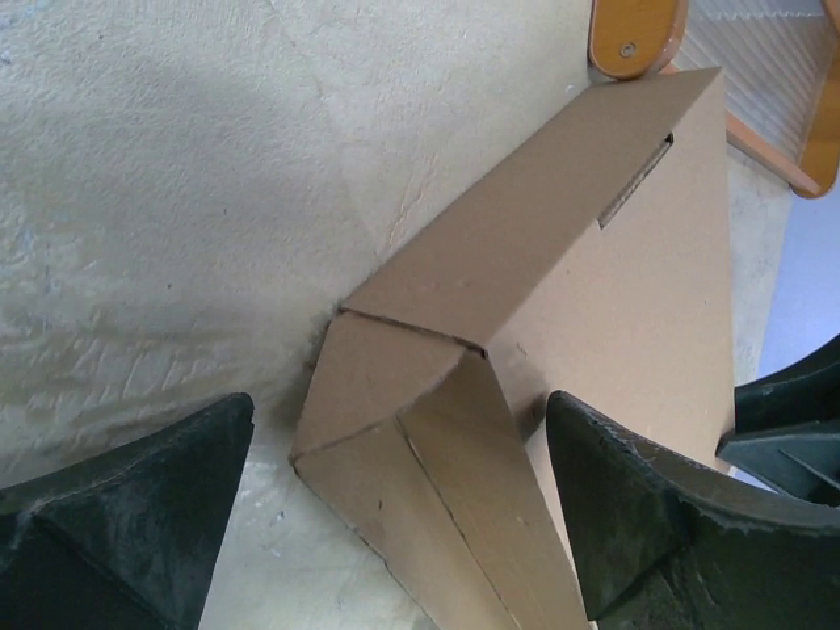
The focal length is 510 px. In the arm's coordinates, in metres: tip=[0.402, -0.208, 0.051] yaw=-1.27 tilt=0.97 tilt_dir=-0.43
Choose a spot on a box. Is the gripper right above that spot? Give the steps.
Box: at (572, 274)
Going straight down, the gripper lands at: (398, 405)
Offset right in the image ≈ 0.041 m
Offset up in the image ≈ 0.038 m
Image right, in the arm's axes = (cos(yaw), sin(yaw)) = (cos(-1.27), sin(-1.27)) = (0.296, -0.955)
Image up, in the arm's axes = (-sin(yaw), cos(yaw)) = (0.955, 0.296)
Move = offset right × image right + offset up × image up = 0.041 × (0.296, -0.955) + 0.038 × (0.955, 0.296) = (0.048, -0.028) m
New position = tip + move = (0.402, -0.208) + (0.048, -0.028) = (0.450, -0.236) m
Length of the move = √(0.048² + (-0.028)²) = 0.056 m
Lined up (within 0.02 m)? 0.056 ≥ 0.02, so no
